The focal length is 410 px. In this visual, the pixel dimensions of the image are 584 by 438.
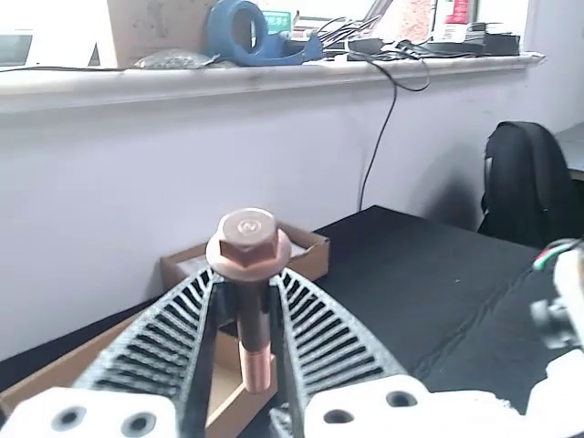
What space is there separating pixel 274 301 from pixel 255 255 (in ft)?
0.058

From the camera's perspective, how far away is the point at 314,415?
7.0 centimetres

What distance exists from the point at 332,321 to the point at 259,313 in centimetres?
3.0

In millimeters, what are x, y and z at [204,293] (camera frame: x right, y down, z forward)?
(-21, 21, 109)

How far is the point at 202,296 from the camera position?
10.8 cm

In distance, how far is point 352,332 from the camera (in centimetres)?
9.3

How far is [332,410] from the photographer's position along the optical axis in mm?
71

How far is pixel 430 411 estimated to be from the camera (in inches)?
2.80

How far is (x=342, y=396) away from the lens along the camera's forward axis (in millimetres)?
73

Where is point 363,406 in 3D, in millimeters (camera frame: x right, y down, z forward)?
(14, 33, 71)

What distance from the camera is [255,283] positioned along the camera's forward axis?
0.111 metres

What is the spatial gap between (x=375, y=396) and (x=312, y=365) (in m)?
0.017

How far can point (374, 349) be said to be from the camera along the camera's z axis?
0.089 metres

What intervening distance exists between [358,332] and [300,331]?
0.043ft

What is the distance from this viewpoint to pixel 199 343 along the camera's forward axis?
0.304ft

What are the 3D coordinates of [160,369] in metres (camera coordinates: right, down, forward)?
(-0.026, 0.033, 0.086)
